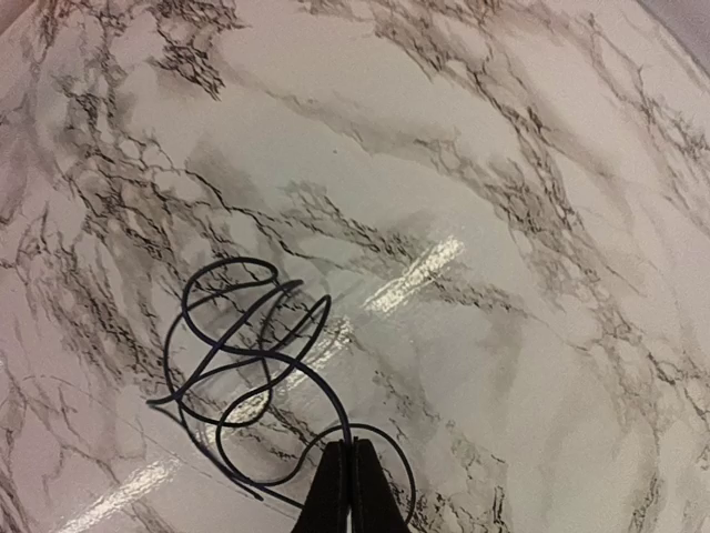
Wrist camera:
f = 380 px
How far does point (143, 445) lie from the point of view of this shot?

roughly 166 millimetres

What's the length of the vector from point (42, 173) to point (112, 207)?

roughly 79 millimetres

How far off is point (617, 449) from whoever took this picture?

roughly 151 millimetres

